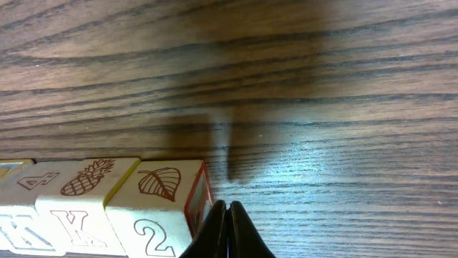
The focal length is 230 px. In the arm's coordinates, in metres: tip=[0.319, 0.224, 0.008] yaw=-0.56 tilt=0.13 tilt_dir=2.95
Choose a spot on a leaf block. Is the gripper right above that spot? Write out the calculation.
Leaf block: at (164, 188)
Where the gripper would land: (230, 189)
Gap right in the image: about -0.023 m
Gap up in the image: about 0.014 m
Image right, in the arm's axes = (cos(yaw), sin(yaw)) = (cos(-0.56), sin(-0.56)) = (0.847, -0.531)
Image up, in the arm's axes = (-sin(yaw), cos(yaw)) = (0.531, 0.847)
Move = gap right * image right + gap up * image up = -0.023 * (0.847, -0.531) + 0.014 * (0.531, 0.847) = (-0.012, 0.024) m
Target = tip + move = (0.319, 0.224) + (-0.012, 0.024) = (0.307, 0.248) m
Distance to move = sqrt((-0.012)^2 + 0.024^2) = 0.027 m
Lined up (within 0.02 m)? 0.027 >= 0.02, so no
